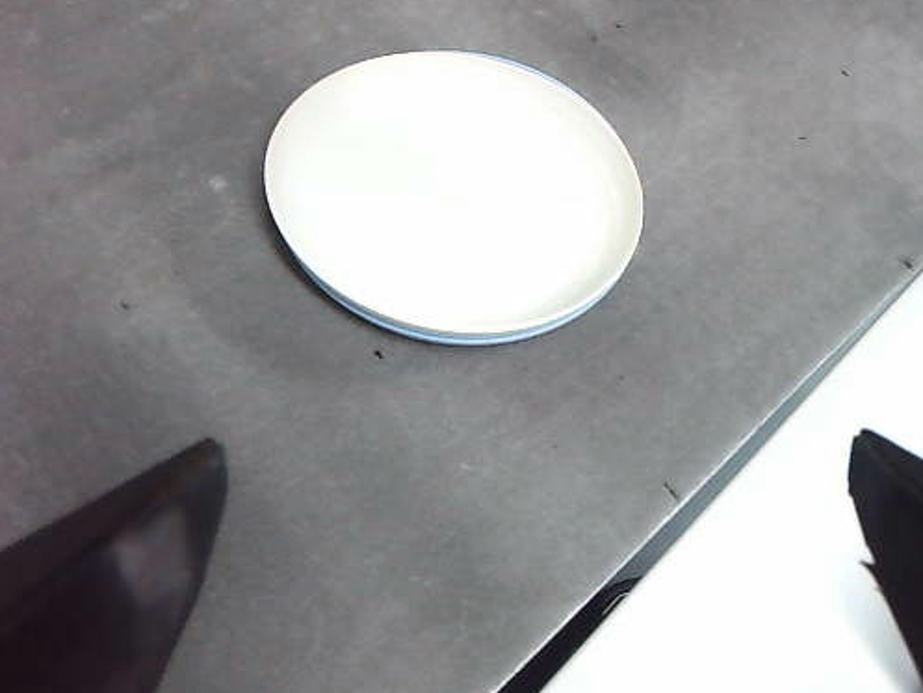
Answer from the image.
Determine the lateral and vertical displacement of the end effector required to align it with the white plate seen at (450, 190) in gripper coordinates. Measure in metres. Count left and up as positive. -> (0.053, -0.062)
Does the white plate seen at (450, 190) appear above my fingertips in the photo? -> yes
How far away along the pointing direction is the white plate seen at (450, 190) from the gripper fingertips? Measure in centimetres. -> 35.7
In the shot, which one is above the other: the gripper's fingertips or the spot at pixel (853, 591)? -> the gripper's fingertips
